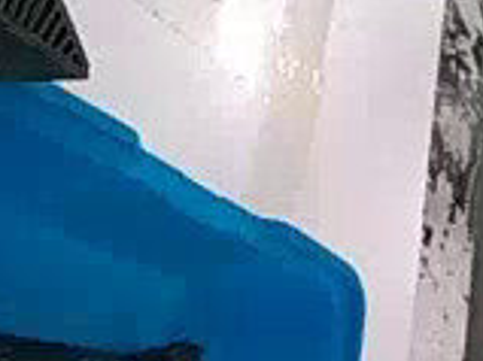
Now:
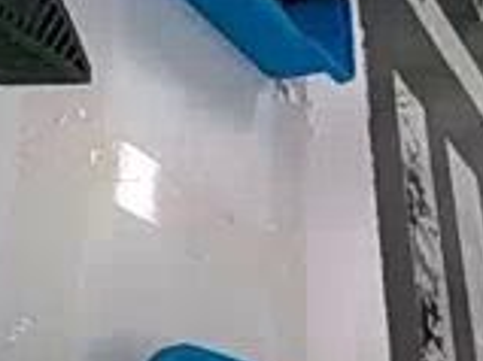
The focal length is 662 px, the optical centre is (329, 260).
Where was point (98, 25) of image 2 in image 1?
out of view
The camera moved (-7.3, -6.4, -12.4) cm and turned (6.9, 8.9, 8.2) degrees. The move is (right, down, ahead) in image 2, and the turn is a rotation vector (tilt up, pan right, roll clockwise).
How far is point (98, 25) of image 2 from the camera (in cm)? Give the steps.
Same point in image 1: out of view, so can't triangulate
Depth ≈ 44.0 cm
